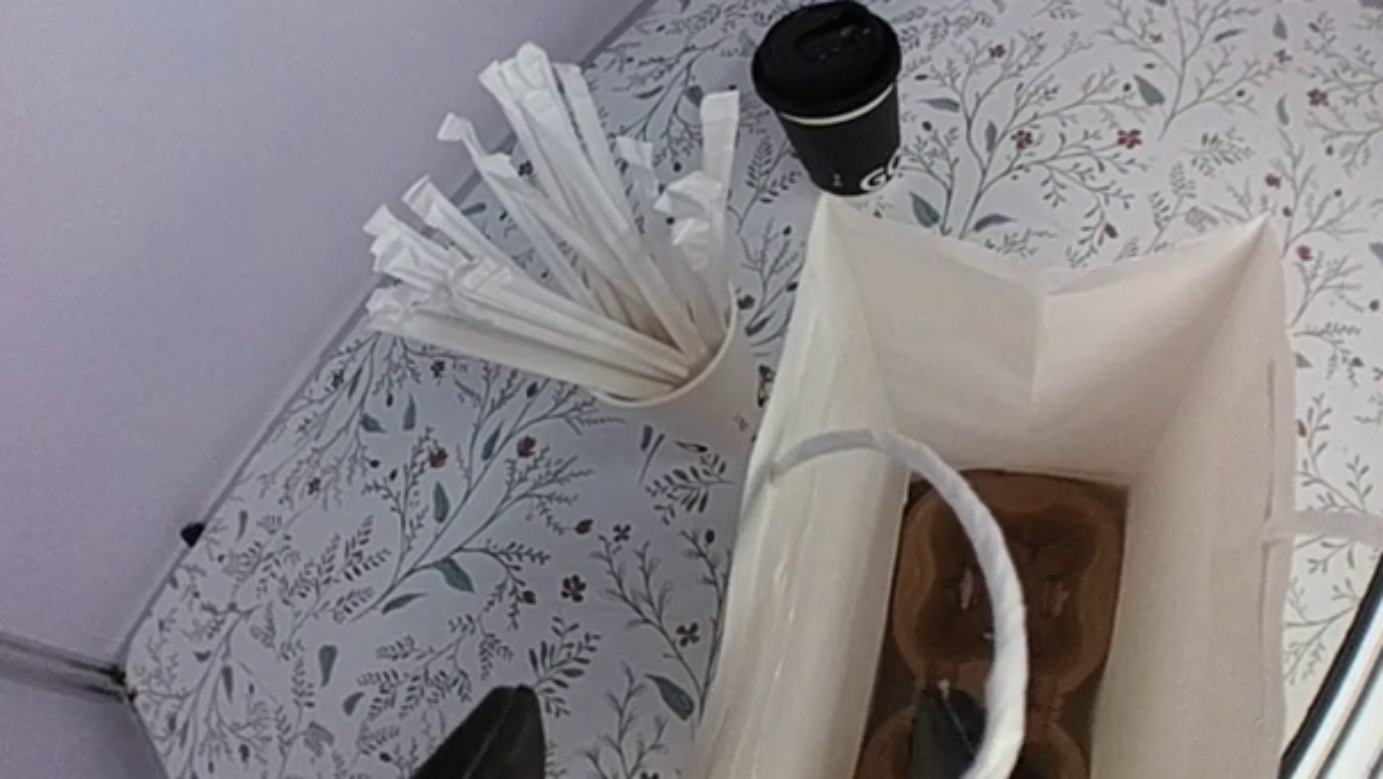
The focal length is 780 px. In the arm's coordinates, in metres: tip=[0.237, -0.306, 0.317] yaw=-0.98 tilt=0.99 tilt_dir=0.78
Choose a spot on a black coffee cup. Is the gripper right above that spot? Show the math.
Black coffee cup: at (827, 65)
Where the gripper would land: (898, 724)
Offset right in the picture ≈ 0.003 m
Offset up in the picture ≈ 0.333 m
Picture right, in the arm's axes = (cos(yaw), sin(yaw)) = (cos(-0.98), sin(-0.98)) = (0.557, -0.830)
Picture up, in the arm's axes = (-sin(yaw), cos(yaw)) = (0.830, 0.557)
Move = offset right · picture right + offset up · picture up = 0.003 · (0.557, -0.830) + 0.333 · (0.830, 0.557) = (0.278, 0.183) m
Target = tip + move = (0.237, -0.306) + (0.278, 0.183) = (0.515, -0.123) m
Length of the move = √(0.278² + 0.183²) = 0.333 m
Lined up (within 0.02 m)? 0.333 ≥ 0.02, so no
